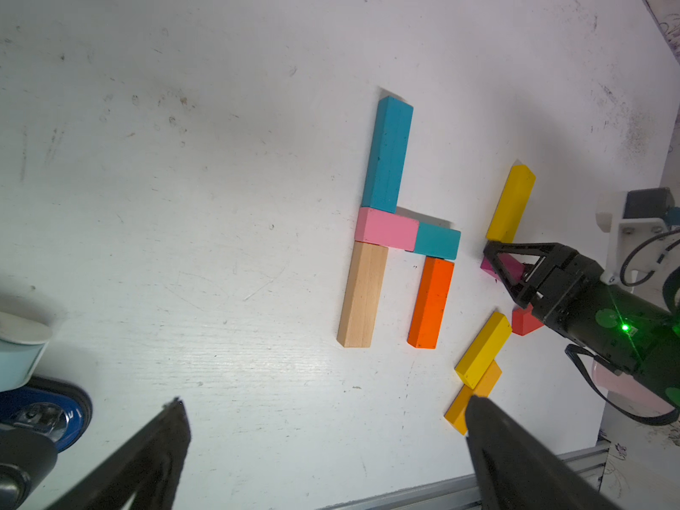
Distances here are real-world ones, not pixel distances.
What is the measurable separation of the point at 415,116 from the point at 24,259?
0.304 metres

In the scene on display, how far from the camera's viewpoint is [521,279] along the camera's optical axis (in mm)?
317

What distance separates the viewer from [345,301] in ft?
0.856

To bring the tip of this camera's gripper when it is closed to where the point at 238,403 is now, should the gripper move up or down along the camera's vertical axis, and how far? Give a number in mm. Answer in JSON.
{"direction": "down", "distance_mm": 63}

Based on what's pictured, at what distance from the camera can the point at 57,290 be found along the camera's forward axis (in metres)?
0.168

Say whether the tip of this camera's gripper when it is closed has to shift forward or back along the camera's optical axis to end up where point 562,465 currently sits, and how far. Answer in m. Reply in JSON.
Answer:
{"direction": "back", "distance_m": 0.028}

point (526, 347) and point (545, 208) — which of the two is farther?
point (526, 347)

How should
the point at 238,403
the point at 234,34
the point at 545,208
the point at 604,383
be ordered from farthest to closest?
the point at 545,208
the point at 604,383
the point at 238,403
the point at 234,34

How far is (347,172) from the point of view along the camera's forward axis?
24.7cm

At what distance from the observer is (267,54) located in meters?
0.204

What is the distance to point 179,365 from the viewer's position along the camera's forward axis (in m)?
0.206

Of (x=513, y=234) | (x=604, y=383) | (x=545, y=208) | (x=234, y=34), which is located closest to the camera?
(x=234, y=34)

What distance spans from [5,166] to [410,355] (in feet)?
1.114

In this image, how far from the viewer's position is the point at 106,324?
0.595ft

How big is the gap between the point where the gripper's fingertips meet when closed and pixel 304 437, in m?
0.202

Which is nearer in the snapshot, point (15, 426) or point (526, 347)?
point (15, 426)

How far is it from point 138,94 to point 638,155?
28.69 inches

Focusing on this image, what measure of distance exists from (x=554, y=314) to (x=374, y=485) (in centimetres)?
25.0

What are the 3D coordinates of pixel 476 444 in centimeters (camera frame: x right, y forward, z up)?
(4.5, 9.5, -5.8)

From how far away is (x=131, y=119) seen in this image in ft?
0.566

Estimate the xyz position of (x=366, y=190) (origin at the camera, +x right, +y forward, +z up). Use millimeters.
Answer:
(23, 253, 53)

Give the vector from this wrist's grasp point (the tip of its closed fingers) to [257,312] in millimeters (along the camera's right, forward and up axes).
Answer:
(-64, 131, 6)

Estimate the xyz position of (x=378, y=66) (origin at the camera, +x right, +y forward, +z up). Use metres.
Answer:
(0.033, 0.247, 0.153)

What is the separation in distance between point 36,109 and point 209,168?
9.1 centimetres

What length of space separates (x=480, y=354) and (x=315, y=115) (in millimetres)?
313

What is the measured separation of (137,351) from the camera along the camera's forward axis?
0.192 metres

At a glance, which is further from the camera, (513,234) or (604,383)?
(513,234)
